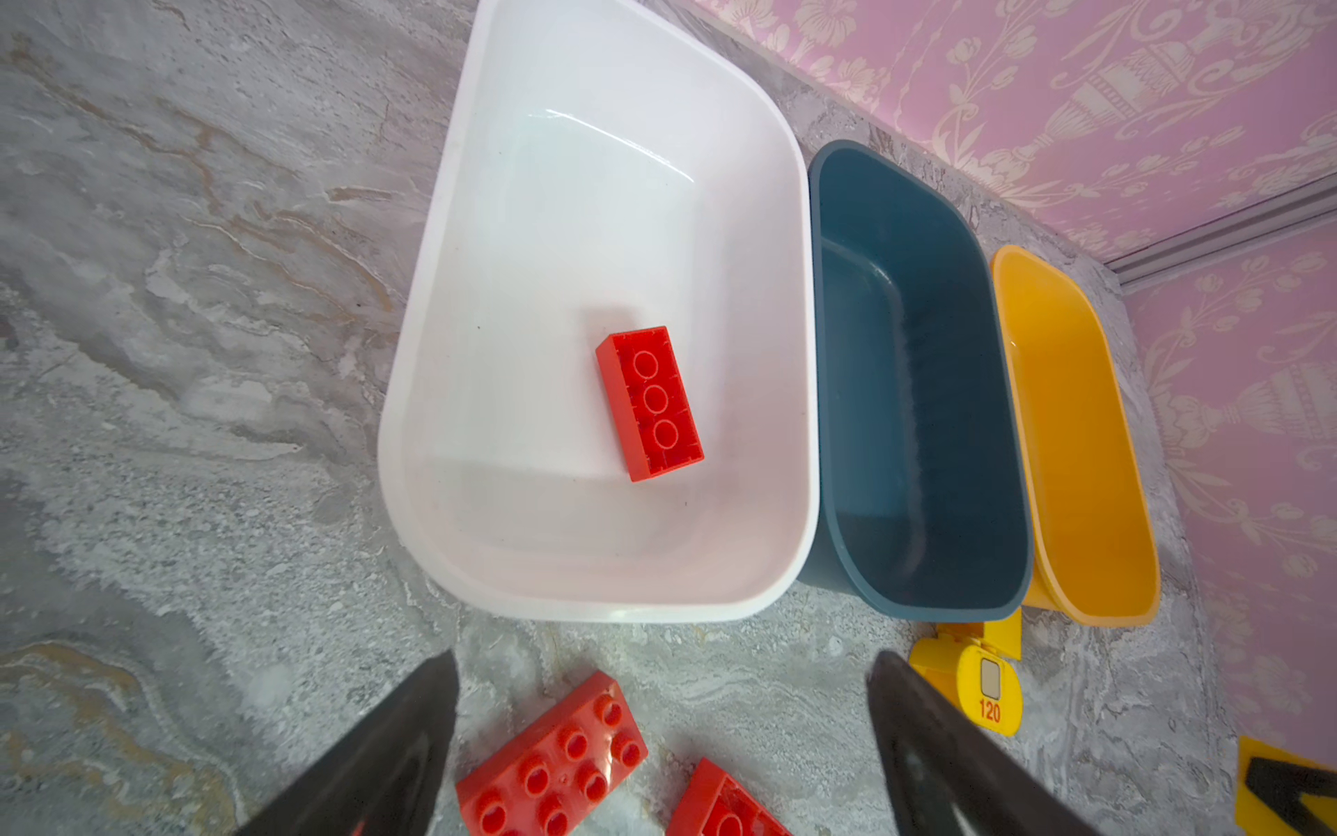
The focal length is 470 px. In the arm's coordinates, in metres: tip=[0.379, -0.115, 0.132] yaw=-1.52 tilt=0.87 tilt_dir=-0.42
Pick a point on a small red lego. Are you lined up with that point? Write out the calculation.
Small red lego: pixel (531, 793)
Spot straight below the gripper: (520, 618)
Gap right in the picture ≈ 0.002 m
Gap up in the picture ≈ -0.052 m
Picture right, in the arm's axes = (cos(yaw), sin(yaw)) = (cos(-1.52), sin(-1.52)) = (0.051, -0.999)
Picture up, in the arm's axes = (-sin(yaw), cos(yaw)) = (0.999, 0.051)
Move = gap right × picture right + gap up × picture up = 0.002 × (0.051, -0.999) + (-0.052) × (0.999, 0.051) = (-0.052, -0.005) m
Goal = tip + move = (0.379, -0.115) + (-0.052, -0.005) = (0.327, -0.120) m
Length of the move = √((-0.052)² + (-0.005)²) = 0.052 m
Lined up (within 0.02 m)? 0.052 ≥ 0.02, so no
